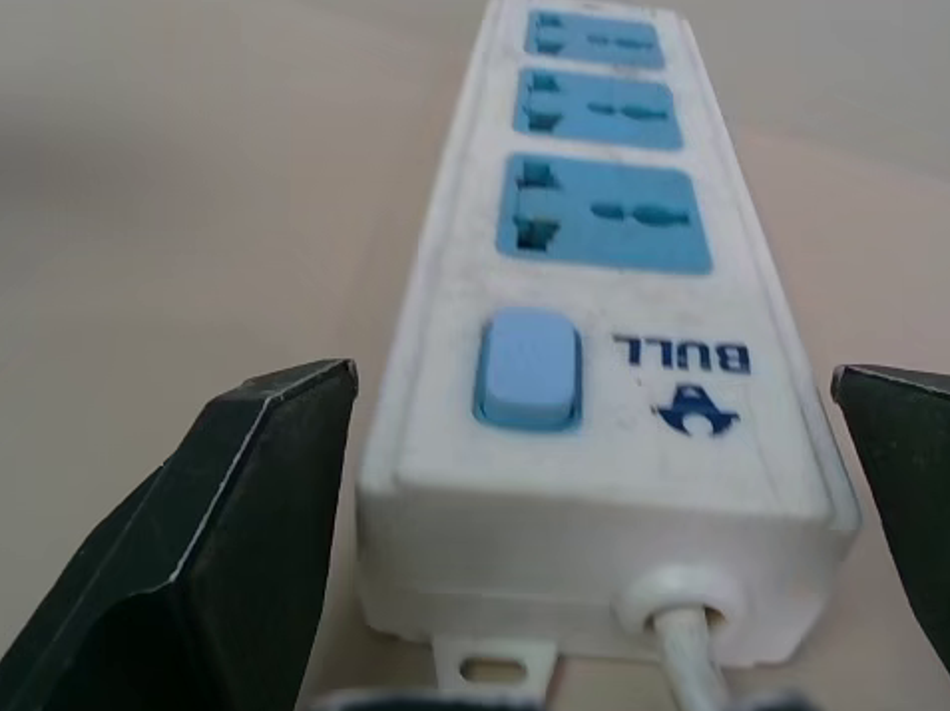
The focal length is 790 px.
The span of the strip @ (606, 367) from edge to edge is 2 in.
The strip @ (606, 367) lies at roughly 4 in from the camera.
